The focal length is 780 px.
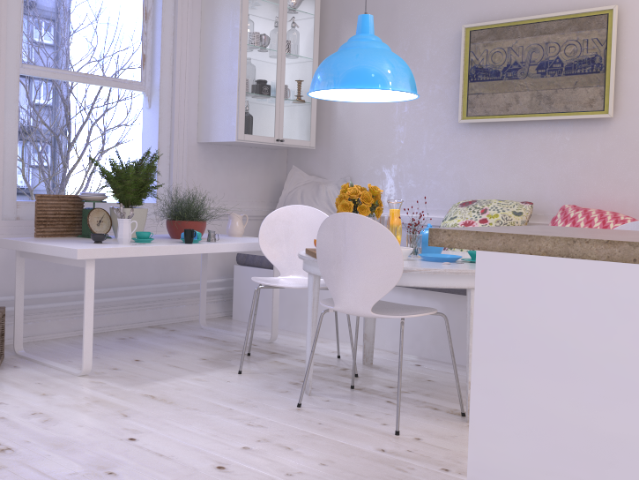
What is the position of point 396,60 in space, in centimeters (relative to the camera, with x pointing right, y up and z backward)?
(37, 87, -377)

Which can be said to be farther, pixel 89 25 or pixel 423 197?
pixel 423 197

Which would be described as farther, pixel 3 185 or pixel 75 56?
pixel 75 56

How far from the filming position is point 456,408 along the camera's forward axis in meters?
3.48

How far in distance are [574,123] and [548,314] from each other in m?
3.20

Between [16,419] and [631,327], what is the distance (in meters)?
2.32

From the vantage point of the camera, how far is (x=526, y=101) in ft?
15.7

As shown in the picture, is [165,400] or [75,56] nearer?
[165,400]

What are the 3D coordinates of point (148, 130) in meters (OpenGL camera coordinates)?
(-1.16, 0.75, -5.25)

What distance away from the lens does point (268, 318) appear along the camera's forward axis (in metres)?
5.28

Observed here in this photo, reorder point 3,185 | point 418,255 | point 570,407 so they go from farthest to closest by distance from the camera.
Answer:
point 3,185 → point 418,255 → point 570,407

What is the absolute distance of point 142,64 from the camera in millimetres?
5165

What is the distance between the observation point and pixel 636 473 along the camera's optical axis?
165cm

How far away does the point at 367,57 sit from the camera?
12.2ft

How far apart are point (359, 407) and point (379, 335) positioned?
1.31m

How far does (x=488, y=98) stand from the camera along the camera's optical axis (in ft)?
16.2

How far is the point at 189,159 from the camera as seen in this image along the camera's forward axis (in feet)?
17.6

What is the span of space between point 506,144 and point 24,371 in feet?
10.2

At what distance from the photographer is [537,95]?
4751mm

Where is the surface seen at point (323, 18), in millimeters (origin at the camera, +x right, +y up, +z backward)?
(33, 1669, -5861)

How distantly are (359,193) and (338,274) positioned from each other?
0.62m

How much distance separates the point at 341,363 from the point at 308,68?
7.81 feet

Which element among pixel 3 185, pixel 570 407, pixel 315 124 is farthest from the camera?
pixel 315 124
